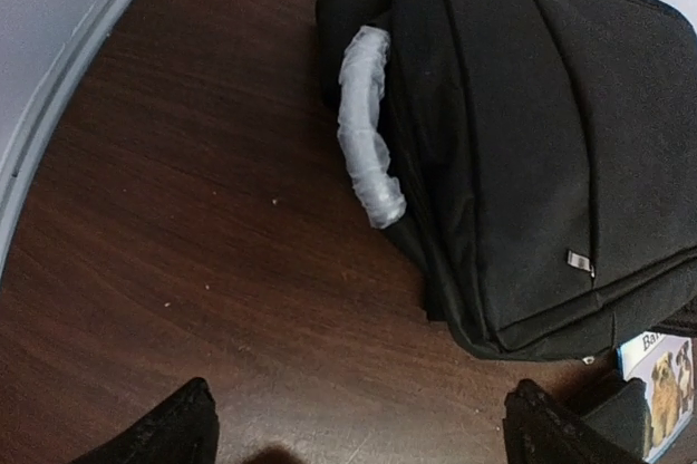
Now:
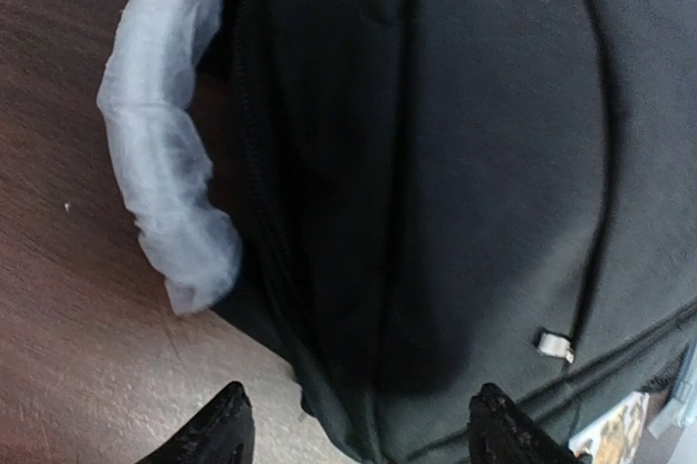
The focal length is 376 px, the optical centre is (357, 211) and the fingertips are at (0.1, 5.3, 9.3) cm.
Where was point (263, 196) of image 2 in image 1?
[409, 173]
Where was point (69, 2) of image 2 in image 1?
[255, 81]
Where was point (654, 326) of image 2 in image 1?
[660, 258]
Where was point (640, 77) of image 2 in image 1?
[598, 87]
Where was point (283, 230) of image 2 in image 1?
[421, 189]
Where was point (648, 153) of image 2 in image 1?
[613, 132]
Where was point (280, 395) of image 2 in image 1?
[412, 319]
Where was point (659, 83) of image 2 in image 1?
[613, 88]
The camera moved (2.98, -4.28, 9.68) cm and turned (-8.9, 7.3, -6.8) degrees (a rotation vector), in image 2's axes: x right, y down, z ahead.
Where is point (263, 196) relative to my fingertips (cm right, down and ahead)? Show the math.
Match in image 1: (409, 173)
Lens distortion: small
With the camera's turn undone = (409, 173) rotated by (8.9, -7.3, 6.8) degrees = (369, 117)
Parallax in x = 369 − 263 = 106 px
Pixels from centre = 369 − 357 = 12 px
Depth = (focal length × move right − pixels from centre × move ahead) / parallax = (376 × 2.98 − 12 × 9.68) / 106 = (1120.48 − 116.16) / 106 = 1004.32 / 106 = 9.5 cm
Right of the camera = (x − centre x) × depth / focal length = (263 − 357) × 9.5 / 376 = -2.4 cm
Down from the camera = (y − centre y) × depth / focal length = (196 − 211) × 9.5 / 376 = -0.4 cm
Offset = (right, down, depth) − fingertips = (-2.4, -0.4, 9.5) − (0.1, 5.3, 9.3) = (-2.5, -5.7, 0.2) cm
Between the fingers? no
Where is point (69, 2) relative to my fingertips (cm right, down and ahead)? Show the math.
Match in image 1: (255, 81)
Lens distortion: too large to triangulate
Estimated depth ≈ 9.6 cm
Right of the camera ≈ -10.7 cm
Down from the camera ≈ -7.7 cm
Offset = (right, down, depth) − fingertips = (-10.7, -7.7, 9.6) − (0.1, 5.3, 9.3) = (-10.8, -13.0, 0.3) cm
Between the fingers? no
